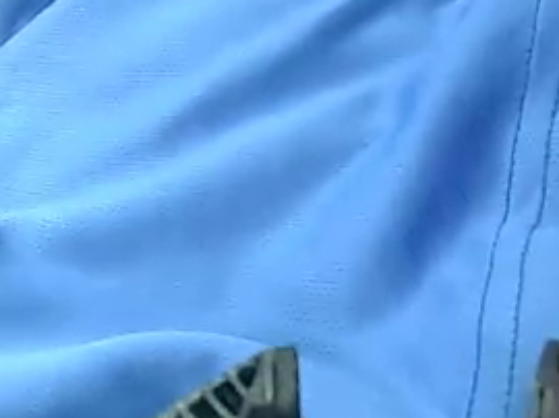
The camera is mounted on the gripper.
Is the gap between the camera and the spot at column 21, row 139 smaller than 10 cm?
Nope

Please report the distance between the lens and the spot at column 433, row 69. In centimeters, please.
About 19.3 cm

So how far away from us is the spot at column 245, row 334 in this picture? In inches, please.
About 7.4 in

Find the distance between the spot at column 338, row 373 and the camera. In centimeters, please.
About 17.7 cm

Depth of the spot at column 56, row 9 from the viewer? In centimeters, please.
About 23.6 cm

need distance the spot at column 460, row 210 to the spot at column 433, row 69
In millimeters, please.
About 31 mm

